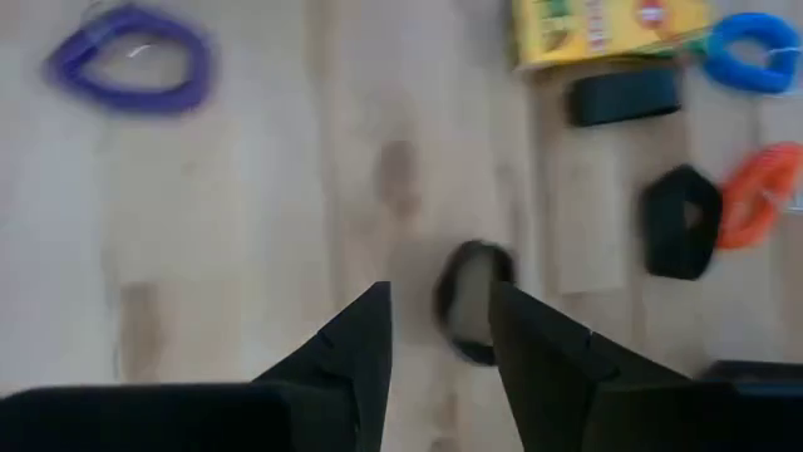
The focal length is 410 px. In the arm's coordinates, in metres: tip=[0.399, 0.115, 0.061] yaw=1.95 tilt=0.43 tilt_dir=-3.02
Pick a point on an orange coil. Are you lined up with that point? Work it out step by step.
Orange coil: pixel (757, 192)
Going straight down, the gripper lands at: (416, 276)
Offset right in the image: about 0.173 m
Offset up in the image: about 0.041 m
Image right, in the arm's axes = (cos(yaw), sin(yaw)) = (cos(1.95), sin(1.95)) = (-0.370, 0.929)
Image up, in the arm's axes = (-sin(yaw), cos(yaw)) = (-0.929, -0.370)
Move = offset right * image right + offset up * image up = 0.173 * (-0.370, 0.929) + 0.041 * (-0.929, -0.370) = (-0.102, 0.146) m
Goal = tip + move = (0.399, 0.115) + (-0.102, 0.146) = (0.297, 0.261) m
Distance to move = sqrt((-0.102)^2 + 0.146^2) = 0.178 m
Lined up (within 0.02 m)? 0.178 >= 0.02, so no
